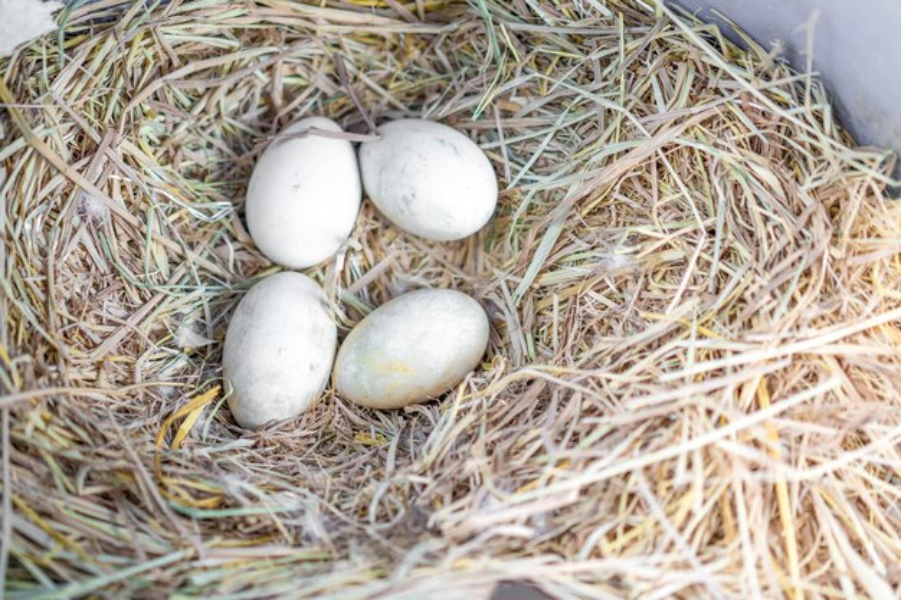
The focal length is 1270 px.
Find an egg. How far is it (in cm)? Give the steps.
Pixel: (278, 350)
Edge pixels: (255, 428), (300, 274)
Apparent span = sqrt((300 - 255)^2 + (428 - 274)^2) = 160 px
Real span ≈ 7.6 cm
Distance = focal length * real span / apparent span = 1270 * 7.6 / 160 = 60.3 cm
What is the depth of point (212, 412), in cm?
60.6
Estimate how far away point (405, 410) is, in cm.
62.2
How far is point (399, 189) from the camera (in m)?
0.629
